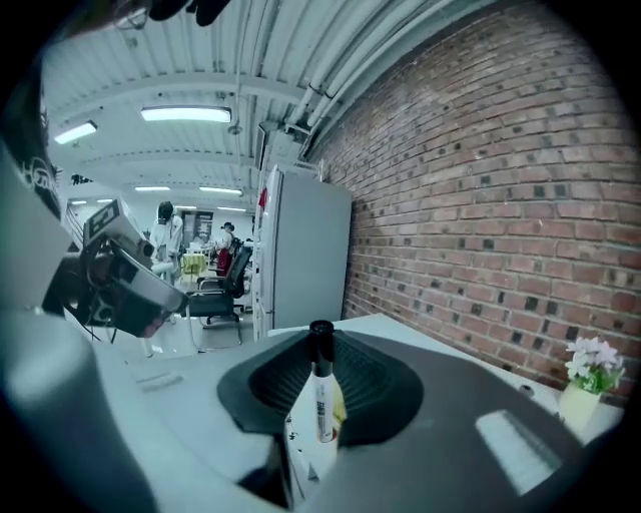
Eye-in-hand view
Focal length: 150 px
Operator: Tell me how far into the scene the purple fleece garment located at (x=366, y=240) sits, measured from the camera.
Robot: I can't find the purple fleece garment in this picture.
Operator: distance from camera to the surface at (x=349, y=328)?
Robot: The surface at (x=349, y=328) sits about 0.61 m away.
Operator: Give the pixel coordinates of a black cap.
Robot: (x=321, y=342)
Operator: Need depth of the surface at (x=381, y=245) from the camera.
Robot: That's 0.83 m.
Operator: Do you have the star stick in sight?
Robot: no
